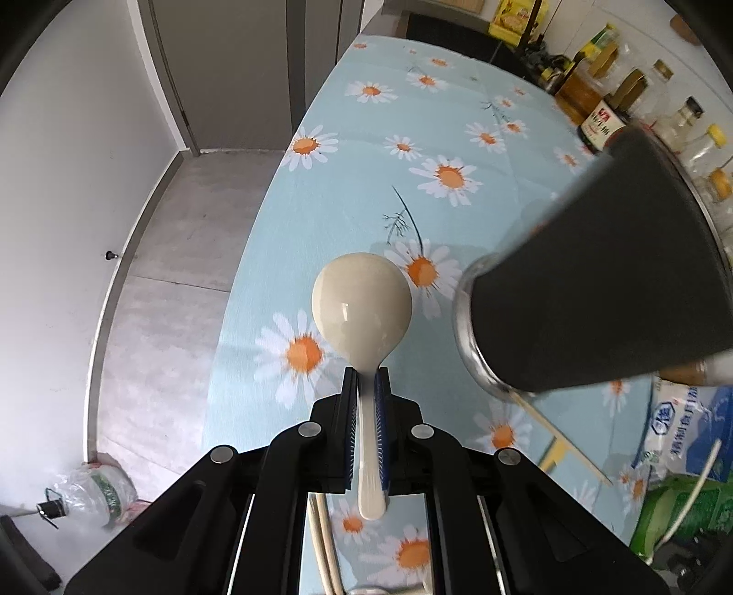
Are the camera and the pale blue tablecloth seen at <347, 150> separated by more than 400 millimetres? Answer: No.
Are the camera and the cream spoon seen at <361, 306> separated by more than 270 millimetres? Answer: No.
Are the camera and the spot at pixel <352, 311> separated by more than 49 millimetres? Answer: Yes.
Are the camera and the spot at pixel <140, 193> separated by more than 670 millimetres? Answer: Yes.
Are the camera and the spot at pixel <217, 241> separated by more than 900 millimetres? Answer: Yes.
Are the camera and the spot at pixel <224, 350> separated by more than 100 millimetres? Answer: Yes.
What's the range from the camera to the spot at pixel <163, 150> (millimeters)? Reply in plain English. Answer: 1040 millimetres from the camera.
